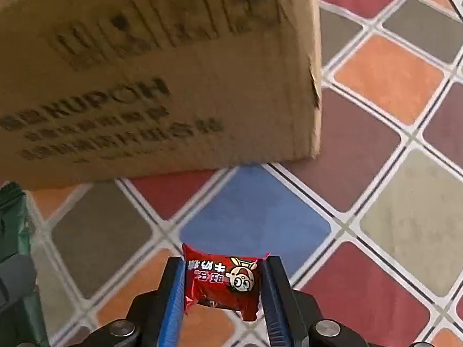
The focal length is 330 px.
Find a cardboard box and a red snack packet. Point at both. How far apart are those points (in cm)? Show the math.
Cardboard box: pixel (143, 32), depth ≈ 10.2 cm
Red snack packet: pixel (217, 280), depth ≈ 11.5 cm
Difference in the image plane ≈ 9.0 cm
Depth difference = 11.5 − 10.2 = 1.3 cm
Total distance = √(difference in the image plane² + depth difference²) = √(9.0² + 1.3²) = 9.1 cm
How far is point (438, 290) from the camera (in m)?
0.14
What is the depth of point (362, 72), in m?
0.21
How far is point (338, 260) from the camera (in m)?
0.17
